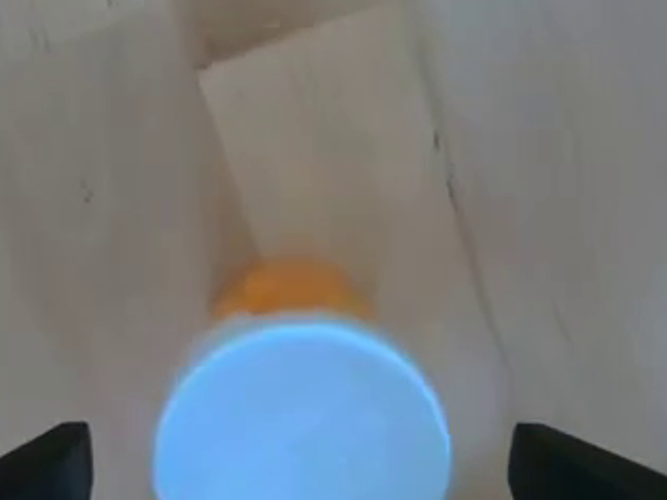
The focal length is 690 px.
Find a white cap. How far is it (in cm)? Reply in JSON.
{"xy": [303, 448], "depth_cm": 10.7}
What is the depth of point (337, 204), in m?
0.163
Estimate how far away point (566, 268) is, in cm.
16.6
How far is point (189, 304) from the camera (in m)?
0.172
